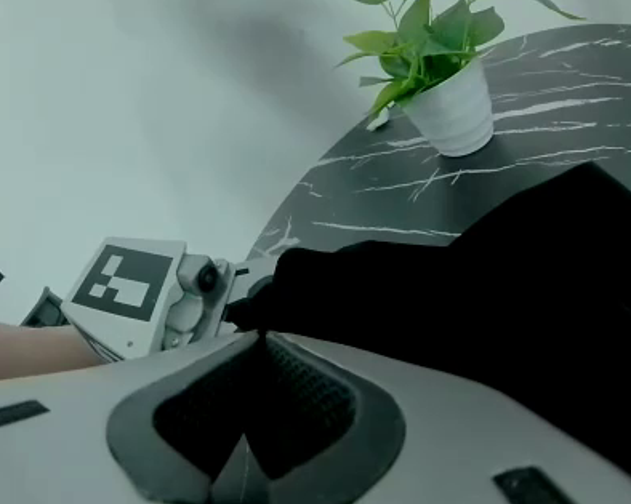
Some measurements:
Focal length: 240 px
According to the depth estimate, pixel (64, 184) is 45.5 cm from the camera.
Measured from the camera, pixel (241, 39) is 35.7 cm away.
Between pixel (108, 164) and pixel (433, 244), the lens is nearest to pixel (433, 244).
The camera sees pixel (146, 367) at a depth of 6.5 cm.
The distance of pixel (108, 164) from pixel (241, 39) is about 45.9 cm.
